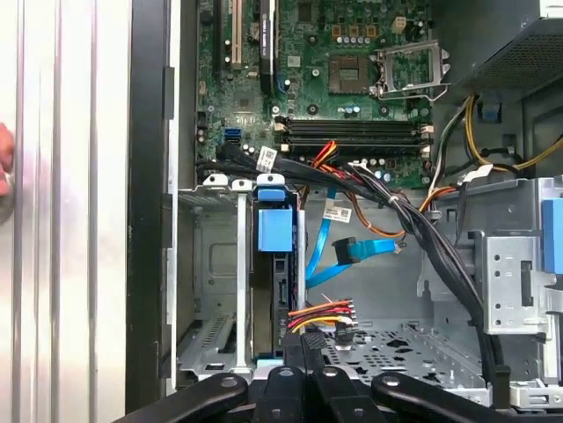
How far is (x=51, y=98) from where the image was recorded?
37.8 cm

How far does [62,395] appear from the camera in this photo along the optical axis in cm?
36.8

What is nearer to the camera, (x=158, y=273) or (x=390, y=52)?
(x=158, y=273)

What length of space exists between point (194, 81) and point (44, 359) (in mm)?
335

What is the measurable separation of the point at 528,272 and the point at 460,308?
111mm

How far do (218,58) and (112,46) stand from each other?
127mm

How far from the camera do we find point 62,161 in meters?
0.376

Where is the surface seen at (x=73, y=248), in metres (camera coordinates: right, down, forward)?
(-0.222, 0.035, 0.374)

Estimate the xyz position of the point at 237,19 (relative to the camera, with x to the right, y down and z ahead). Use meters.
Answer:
(-0.044, -0.202, 0.359)

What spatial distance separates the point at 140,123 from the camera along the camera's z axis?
20.2cm

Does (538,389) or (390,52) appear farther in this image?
(390,52)

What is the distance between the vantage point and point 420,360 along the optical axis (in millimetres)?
284

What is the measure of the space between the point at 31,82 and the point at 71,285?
0.744ft

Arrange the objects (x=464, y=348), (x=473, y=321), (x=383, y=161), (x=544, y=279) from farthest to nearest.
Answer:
(x=383, y=161) > (x=464, y=348) > (x=473, y=321) > (x=544, y=279)

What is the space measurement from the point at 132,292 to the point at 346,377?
5.39 inches

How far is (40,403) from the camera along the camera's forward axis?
0.366m

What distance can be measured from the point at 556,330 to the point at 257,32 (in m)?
0.358

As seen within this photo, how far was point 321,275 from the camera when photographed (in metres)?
0.272

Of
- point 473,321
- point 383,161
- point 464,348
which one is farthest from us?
point 383,161

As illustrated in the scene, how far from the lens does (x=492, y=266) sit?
0.713ft

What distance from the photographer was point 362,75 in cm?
36.7

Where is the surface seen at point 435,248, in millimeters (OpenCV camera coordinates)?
(118, 25, 262)

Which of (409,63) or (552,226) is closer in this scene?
(552,226)
